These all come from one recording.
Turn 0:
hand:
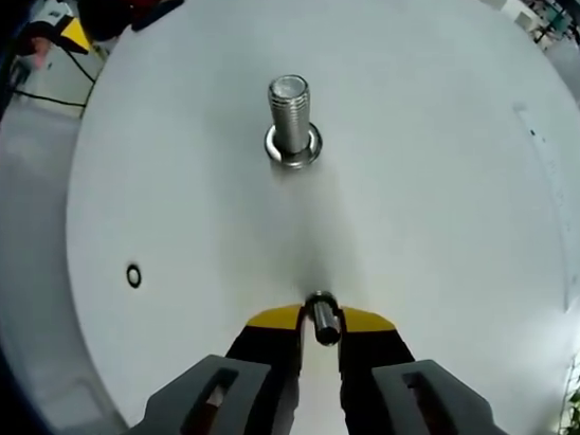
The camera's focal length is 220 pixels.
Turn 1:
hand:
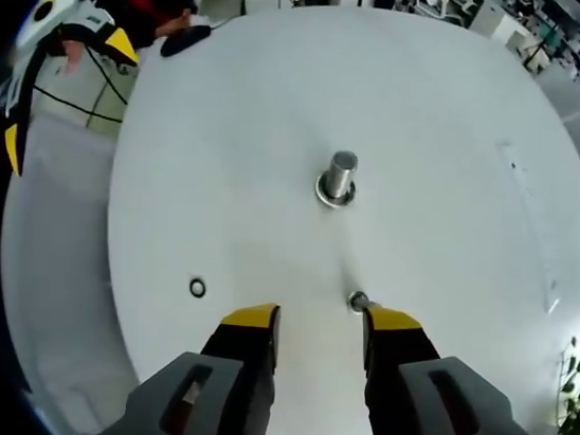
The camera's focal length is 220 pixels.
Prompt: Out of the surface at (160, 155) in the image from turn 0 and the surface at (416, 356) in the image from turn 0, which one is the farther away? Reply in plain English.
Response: I think the surface at (160, 155) in the image from turn 0.

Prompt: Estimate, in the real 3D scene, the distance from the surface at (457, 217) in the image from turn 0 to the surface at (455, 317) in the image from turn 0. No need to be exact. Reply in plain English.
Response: ~8 centimetres

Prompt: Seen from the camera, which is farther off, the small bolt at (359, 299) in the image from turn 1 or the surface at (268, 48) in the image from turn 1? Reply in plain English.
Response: Looks like the surface at (268, 48) in the image from turn 1.

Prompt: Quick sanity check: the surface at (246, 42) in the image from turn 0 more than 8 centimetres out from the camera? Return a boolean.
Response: True

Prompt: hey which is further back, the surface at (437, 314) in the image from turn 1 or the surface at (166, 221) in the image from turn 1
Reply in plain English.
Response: The surface at (166, 221) in the image from turn 1 is the farther one.

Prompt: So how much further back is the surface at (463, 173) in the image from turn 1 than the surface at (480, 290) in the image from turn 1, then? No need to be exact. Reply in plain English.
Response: Something like 4 centimetres.

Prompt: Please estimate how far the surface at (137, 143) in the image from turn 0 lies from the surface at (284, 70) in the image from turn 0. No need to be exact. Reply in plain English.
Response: Just about 15 centimetres.

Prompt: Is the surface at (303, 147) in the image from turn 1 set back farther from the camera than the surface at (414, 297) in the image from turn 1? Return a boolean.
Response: True

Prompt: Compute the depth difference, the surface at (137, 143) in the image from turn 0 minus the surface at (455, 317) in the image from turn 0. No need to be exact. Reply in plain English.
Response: The gap is 5 centimetres.

